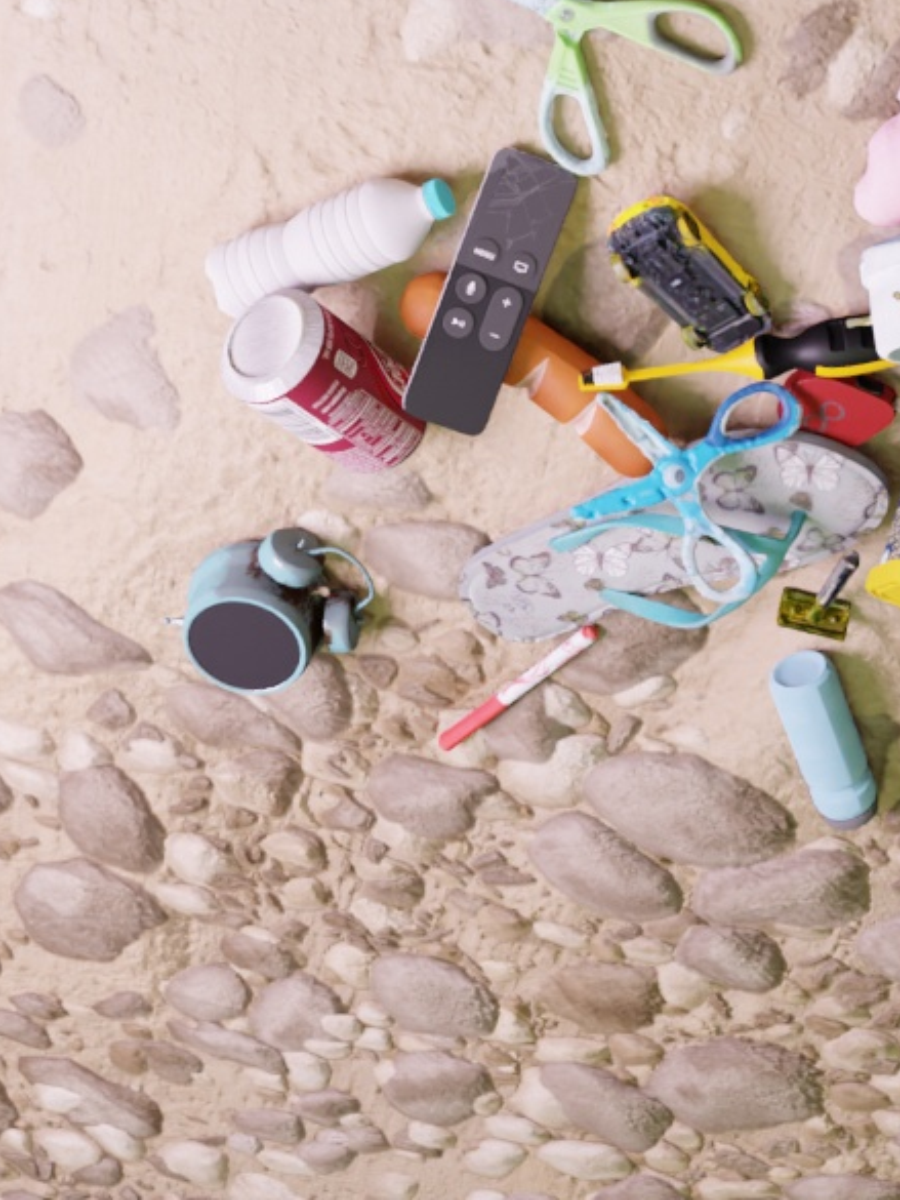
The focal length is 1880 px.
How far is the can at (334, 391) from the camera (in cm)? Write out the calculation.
Edges: (237, 318), (414, 452)
Real size parallel to the image plane ≈ 11.6 cm
Size in the image = sqrt((414 - 237)^2 + (452 - 318)^2) = 222 px
Distance from the camera = focal length * real size / size in the image = 1880 * 11.6 / 222 = 98.2 cm
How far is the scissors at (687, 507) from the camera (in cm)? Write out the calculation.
Edges: (553, 540), (799, 539)
Real size parallel to the image plane ≈ 13.0 cm
Size in the image = sqrt((799 - 553)^2 + (540 - 539)^2) = 246 px
Distance from the camera = focal length * real size / size in the image = 1880 * 13.0 / 246 = 99.3 cm
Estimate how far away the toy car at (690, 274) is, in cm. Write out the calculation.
Edges: (625, 209), (748, 342)
Real size parallel to the image plane ≈ 9.3 cm
Size in the image = sqrt((748 - 625)^2 + (342 - 209)^2) = 181 px
Distance from the camera = focal length * real size / size in the image = 1880 * 9.3 / 181 = 96.6 cm
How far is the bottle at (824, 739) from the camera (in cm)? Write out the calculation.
Edges: (793, 653), (857, 827)
Real size parallel to the image plane ≈ 11.2 cm
Size in the image = sqrt((857 - 793)^2 + (827 - 653)^2) = 185 px
Distance from the camera = focal length * real size / size in the image = 1880 * 11.2 / 185 = 113.8 cm
